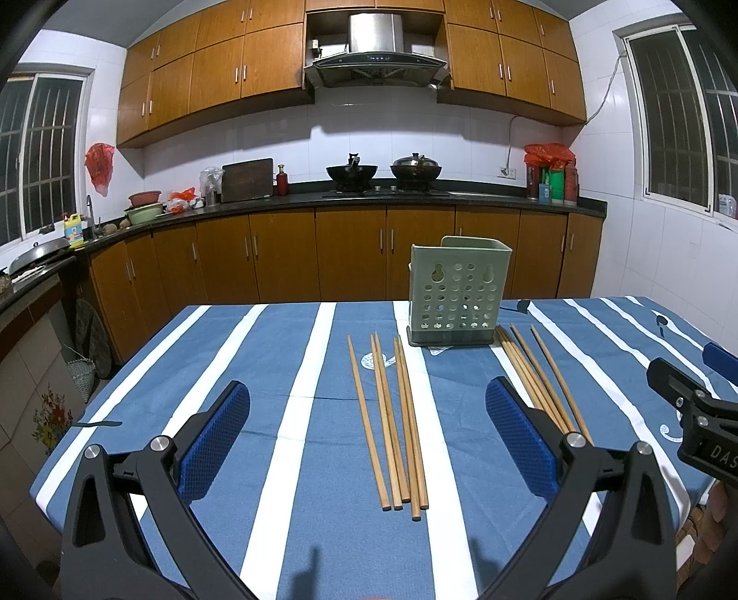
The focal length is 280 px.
the point at x=548, y=147 depth value - 5.4 feet
the pale green perforated utensil holder seen at x=455, y=290 z-depth - 1.2 feet
depth reading for the blue striped tablecloth seen at x=277, y=369 - 1.1 feet
depth to the point at x=367, y=257 - 5.1 feet
